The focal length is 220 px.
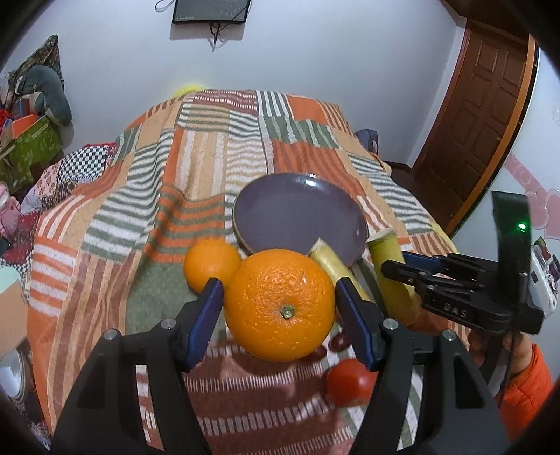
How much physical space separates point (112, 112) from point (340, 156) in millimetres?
1340

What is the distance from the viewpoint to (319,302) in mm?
102

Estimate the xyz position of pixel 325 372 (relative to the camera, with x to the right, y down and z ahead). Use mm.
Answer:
(41, 137, 164)

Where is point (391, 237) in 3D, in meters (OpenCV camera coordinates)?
(0.114, 0.012, 0.203)

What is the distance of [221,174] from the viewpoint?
1.183 ft

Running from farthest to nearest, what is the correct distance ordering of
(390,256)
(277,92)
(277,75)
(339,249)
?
1. (277,75)
2. (277,92)
3. (339,249)
4. (390,256)

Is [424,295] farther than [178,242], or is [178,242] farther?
[178,242]

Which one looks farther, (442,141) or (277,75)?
(442,141)

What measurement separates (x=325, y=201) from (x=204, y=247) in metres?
0.206

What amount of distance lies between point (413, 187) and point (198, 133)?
210.4cm

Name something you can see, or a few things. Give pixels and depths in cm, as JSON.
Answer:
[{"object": "red tomato", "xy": [348, 383], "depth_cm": 13.1}]

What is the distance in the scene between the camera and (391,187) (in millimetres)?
437

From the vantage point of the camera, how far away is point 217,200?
1.012 ft

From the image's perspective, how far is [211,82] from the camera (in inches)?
39.54

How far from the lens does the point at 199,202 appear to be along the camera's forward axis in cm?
31.3

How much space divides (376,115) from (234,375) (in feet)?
6.173

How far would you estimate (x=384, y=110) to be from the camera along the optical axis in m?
1.464

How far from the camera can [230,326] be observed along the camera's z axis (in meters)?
0.100
